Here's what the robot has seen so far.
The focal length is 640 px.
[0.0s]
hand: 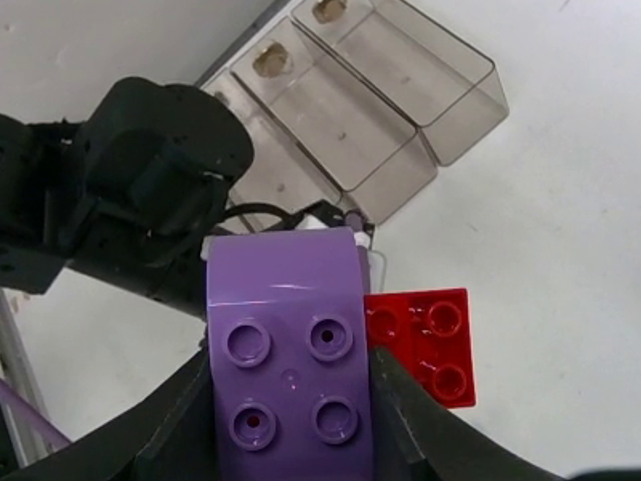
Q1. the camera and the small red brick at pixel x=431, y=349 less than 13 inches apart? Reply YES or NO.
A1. YES

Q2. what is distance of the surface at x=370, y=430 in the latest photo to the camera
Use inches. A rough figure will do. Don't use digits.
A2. five inches

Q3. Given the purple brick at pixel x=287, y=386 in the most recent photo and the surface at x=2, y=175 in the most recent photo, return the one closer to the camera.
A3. the purple brick at pixel x=287, y=386 in the most recent photo

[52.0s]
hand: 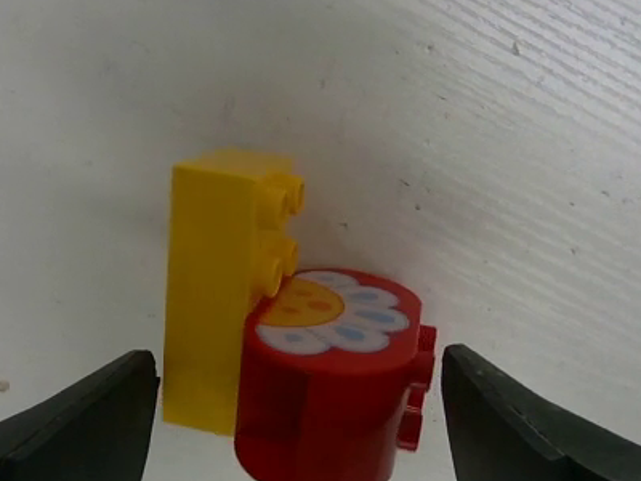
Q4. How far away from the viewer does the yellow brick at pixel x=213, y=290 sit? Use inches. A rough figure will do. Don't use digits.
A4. five inches

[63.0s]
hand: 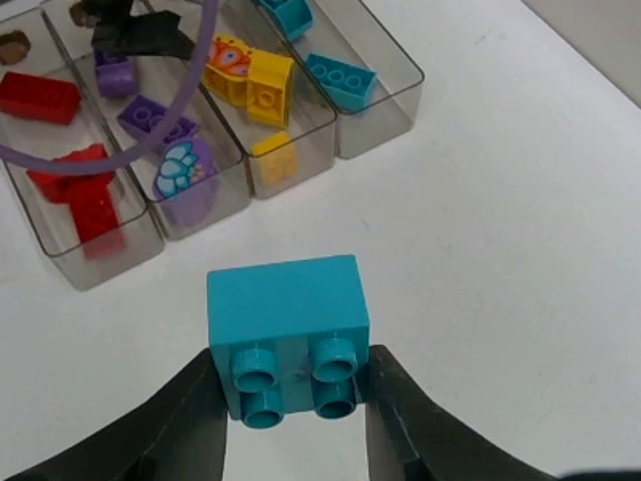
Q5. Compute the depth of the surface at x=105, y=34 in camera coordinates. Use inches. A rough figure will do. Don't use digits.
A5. sixteen inches

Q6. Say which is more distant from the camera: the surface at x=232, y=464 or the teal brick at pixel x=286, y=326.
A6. the surface at x=232, y=464

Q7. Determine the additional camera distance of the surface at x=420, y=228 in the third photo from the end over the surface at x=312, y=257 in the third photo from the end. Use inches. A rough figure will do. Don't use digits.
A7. sixteen inches

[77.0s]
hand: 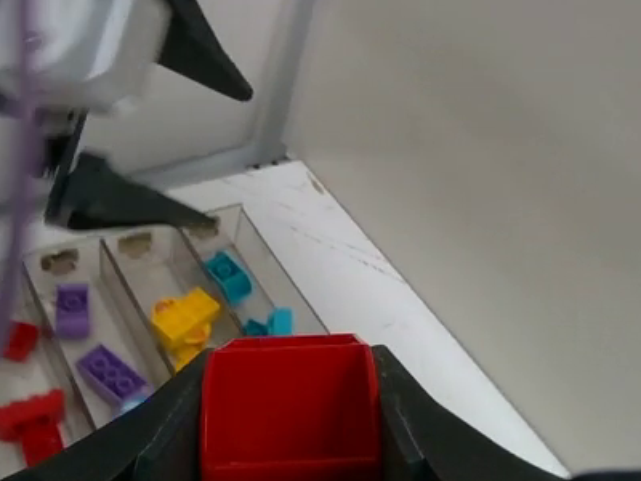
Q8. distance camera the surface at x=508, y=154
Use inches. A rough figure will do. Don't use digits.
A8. twenty-four inches

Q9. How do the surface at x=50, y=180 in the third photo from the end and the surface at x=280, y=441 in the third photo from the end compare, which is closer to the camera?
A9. the surface at x=280, y=441 in the third photo from the end

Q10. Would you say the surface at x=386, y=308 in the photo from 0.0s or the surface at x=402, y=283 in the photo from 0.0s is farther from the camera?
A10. the surface at x=402, y=283 in the photo from 0.0s

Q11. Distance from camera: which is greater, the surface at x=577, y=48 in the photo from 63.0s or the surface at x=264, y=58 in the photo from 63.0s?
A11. the surface at x=577, y=48 in the photo from 63.0s

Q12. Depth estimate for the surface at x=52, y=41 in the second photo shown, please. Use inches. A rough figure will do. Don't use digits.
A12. seven inches

